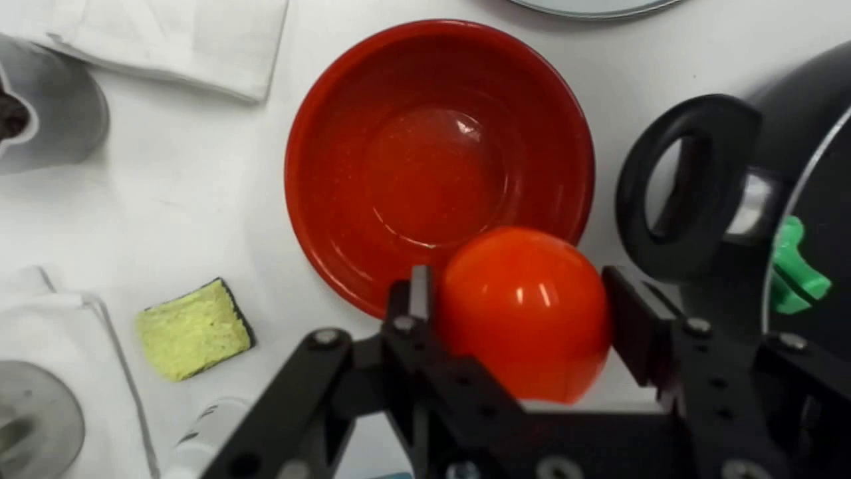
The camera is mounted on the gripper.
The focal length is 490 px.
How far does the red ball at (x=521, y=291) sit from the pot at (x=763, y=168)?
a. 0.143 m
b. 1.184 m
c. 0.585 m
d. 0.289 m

a.

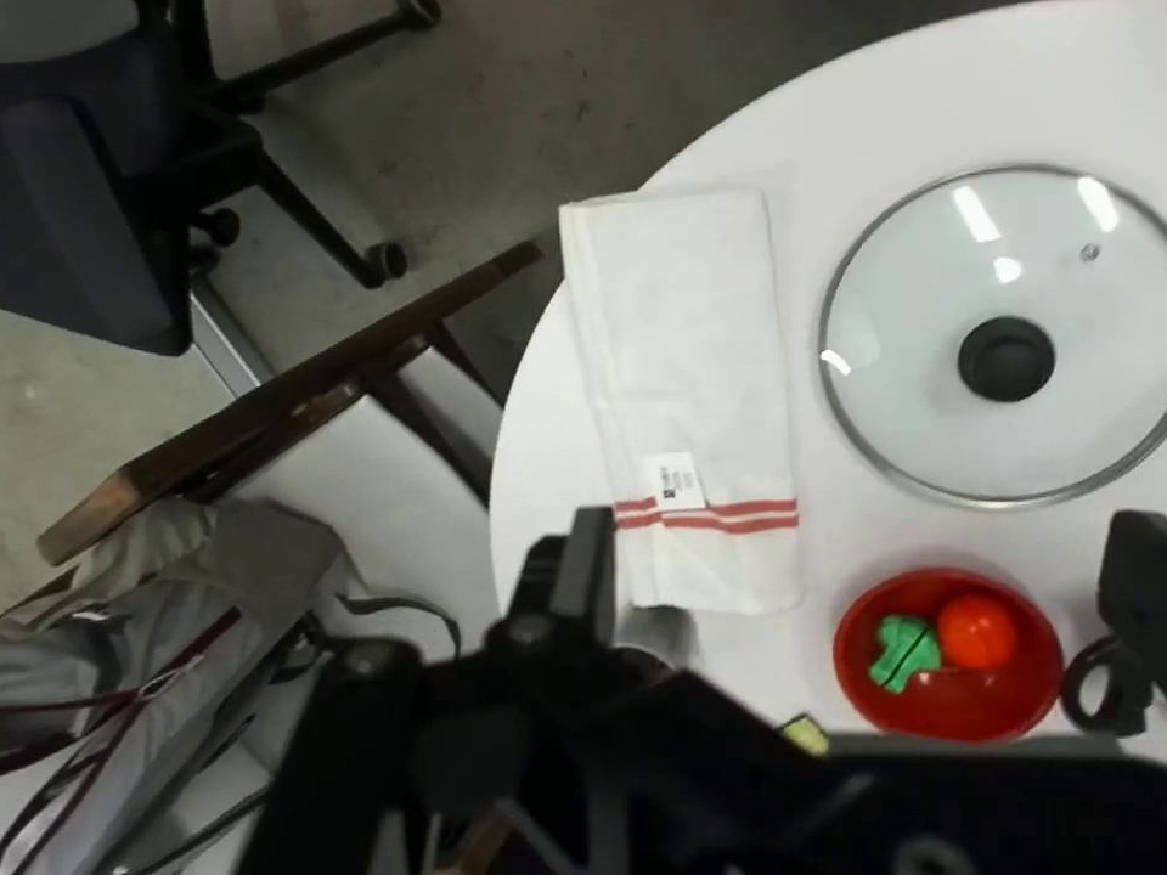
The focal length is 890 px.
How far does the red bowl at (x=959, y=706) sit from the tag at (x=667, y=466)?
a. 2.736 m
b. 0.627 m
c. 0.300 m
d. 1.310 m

c.

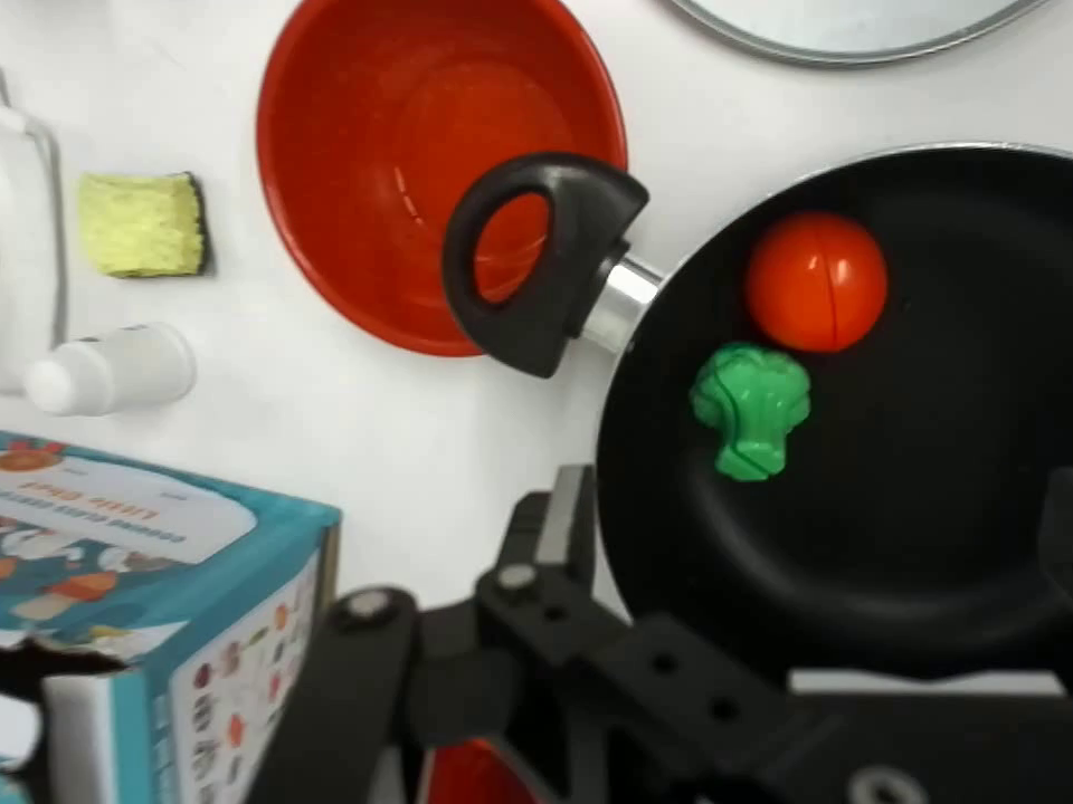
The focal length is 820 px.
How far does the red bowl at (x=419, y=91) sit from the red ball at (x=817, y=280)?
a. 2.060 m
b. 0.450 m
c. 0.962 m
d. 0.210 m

d.

